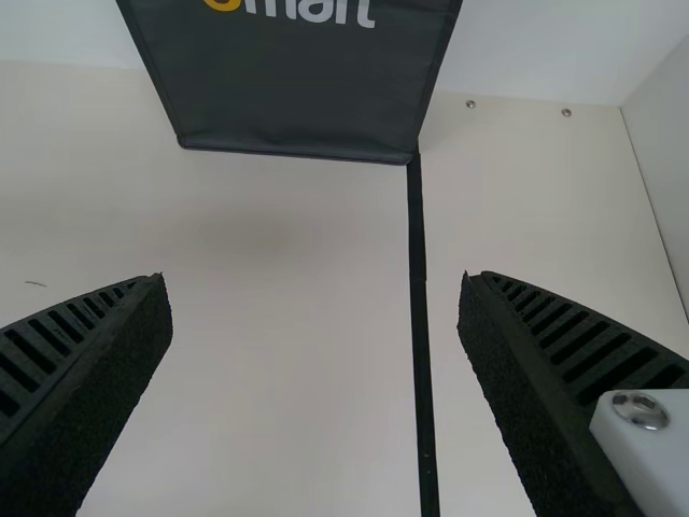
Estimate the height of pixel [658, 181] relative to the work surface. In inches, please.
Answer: ~0.7 inches
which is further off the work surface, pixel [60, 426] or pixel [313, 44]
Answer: pixel [60, 426]
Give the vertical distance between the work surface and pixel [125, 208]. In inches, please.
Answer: ~0.0 inches
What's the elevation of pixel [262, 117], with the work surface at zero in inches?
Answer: ~2.3 inches
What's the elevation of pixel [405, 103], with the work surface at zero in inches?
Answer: ~3.9 inches
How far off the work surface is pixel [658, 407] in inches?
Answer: ~14.6 inches
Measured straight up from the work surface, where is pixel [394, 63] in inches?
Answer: ~5.9 inches
